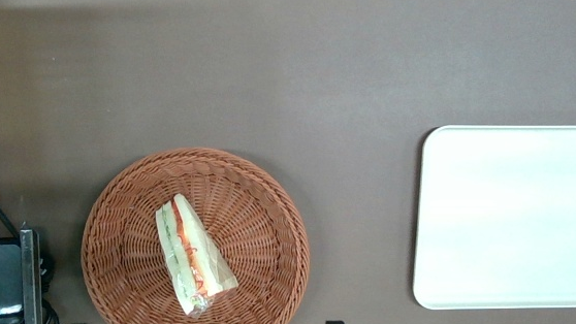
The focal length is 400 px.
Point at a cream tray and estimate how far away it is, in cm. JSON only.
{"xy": [506, 215], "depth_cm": 56.7}
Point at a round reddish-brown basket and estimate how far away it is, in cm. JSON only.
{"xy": [122, 292], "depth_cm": 55.0}
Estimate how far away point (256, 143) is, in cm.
54.4
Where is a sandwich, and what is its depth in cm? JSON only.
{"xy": [192, 255], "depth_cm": 47.0}
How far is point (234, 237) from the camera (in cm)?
54.9
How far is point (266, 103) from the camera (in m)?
0.535
